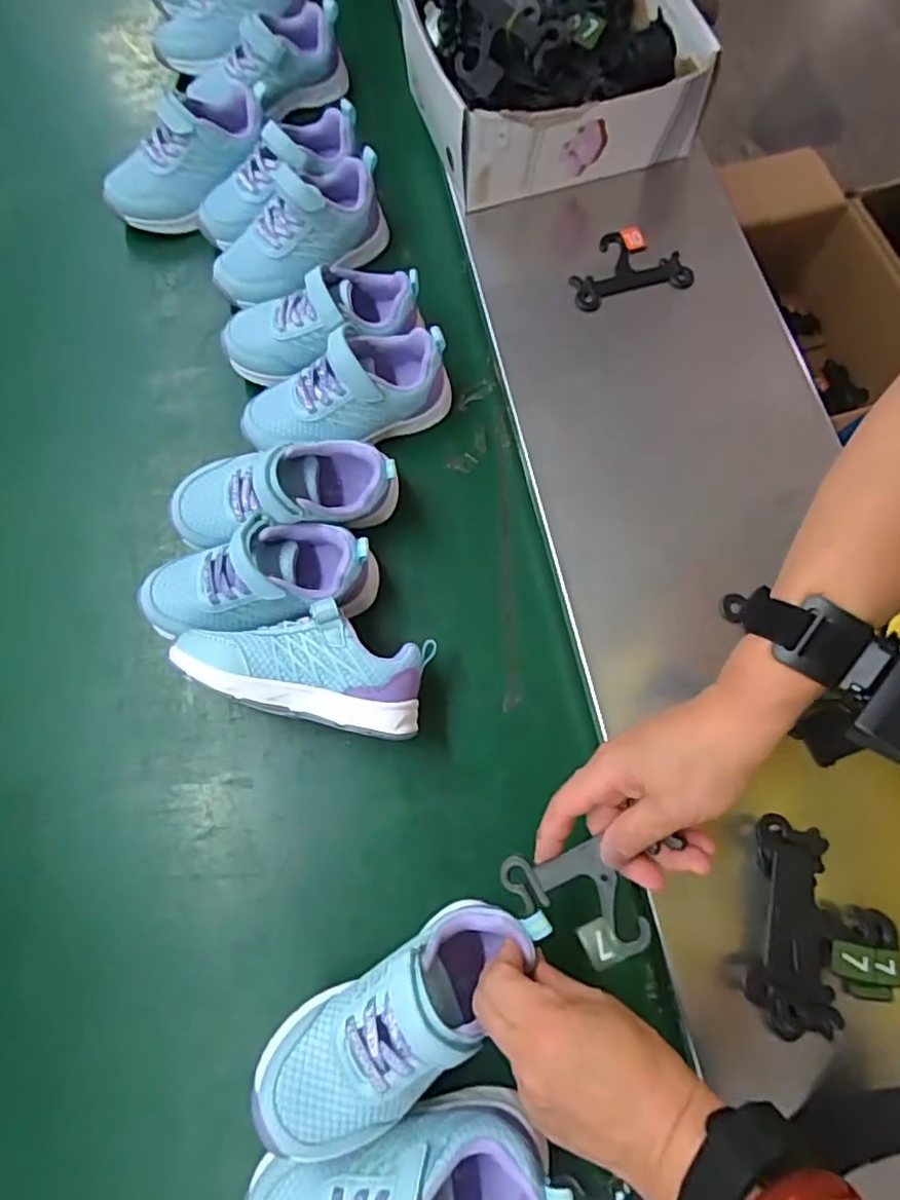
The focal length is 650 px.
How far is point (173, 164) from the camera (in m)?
0.55
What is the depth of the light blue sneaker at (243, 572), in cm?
45.4
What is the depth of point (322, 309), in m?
0.49
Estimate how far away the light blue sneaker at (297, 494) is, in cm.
46.6
